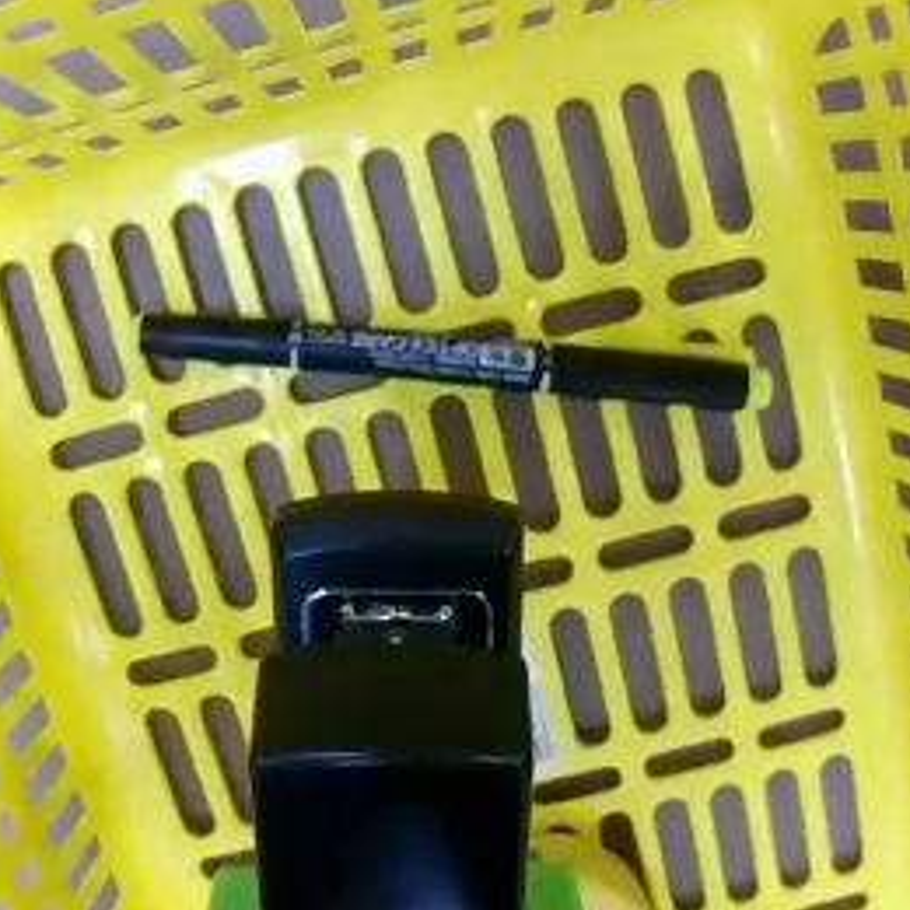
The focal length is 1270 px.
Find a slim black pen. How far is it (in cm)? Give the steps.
Position in the image: (446, 355)
Edges: (140, 332), (746, 387)
Apparent size = √((746 - 140)² + (387 - 332)²) = 608 px
Actual size ≈ 12.7 cm
Depth = focal length · actual size / apparent size = 1270 · 12.7 / 608 = 26.5 cm
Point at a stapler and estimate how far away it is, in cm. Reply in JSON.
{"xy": [390, 904], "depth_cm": 11.5}
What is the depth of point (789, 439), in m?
0.270
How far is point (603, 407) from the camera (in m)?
0.267
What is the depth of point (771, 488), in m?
0.273
